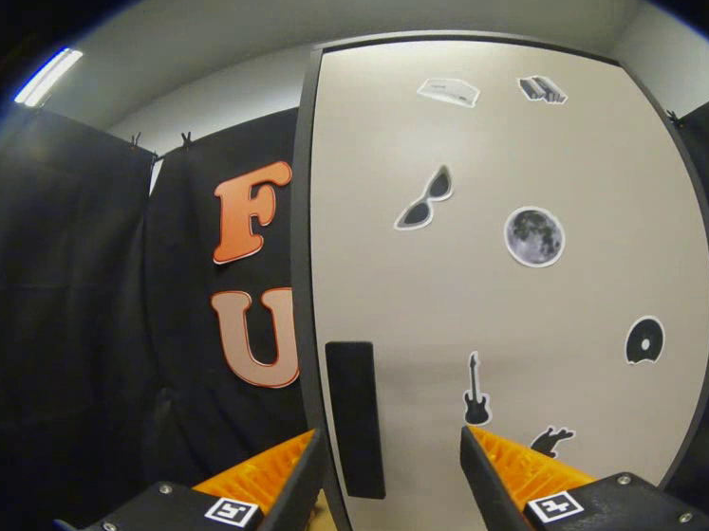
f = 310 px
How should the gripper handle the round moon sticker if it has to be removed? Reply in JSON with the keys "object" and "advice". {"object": "moon sticker", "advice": "Lift one edge gently and peel it slowly so it does not tear or crease."}
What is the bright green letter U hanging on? The U is pale orange, not green; it's on a black curtain.
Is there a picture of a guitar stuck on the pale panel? Yes, there is.
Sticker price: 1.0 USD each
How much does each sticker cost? Each sticker costs 1.0 USD.
How far does the shoe cabinet door at <510, 310> lie from the point of view of this shot? around 180 millimetres
